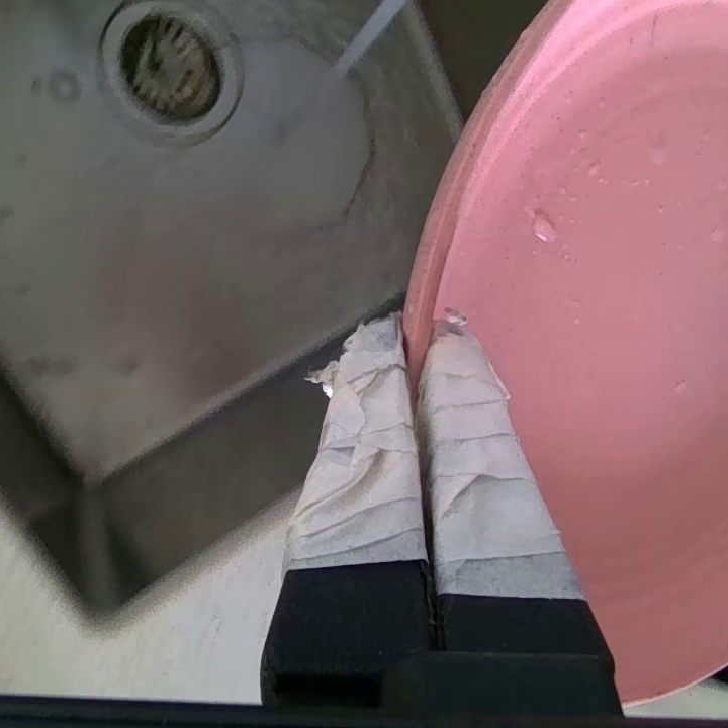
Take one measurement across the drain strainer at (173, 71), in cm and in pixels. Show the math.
Real size: about 11.3 cm
Endpoints: (103, 71), (239, 71)
Apparent size = 239 - 103 = 136 px
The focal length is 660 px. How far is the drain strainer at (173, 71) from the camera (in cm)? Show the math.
Depth = focal length * real size / apparent size = 660 * 11.3 / 136 = 54.8 cm
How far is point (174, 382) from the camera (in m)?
0.576
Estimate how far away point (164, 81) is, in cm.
55.3
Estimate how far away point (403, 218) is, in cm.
64.8
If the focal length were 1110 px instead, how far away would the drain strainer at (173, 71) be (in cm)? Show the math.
Depth = focal length * real size / apparent size = 1110 * 11.3 / 136 = 92.2 cm
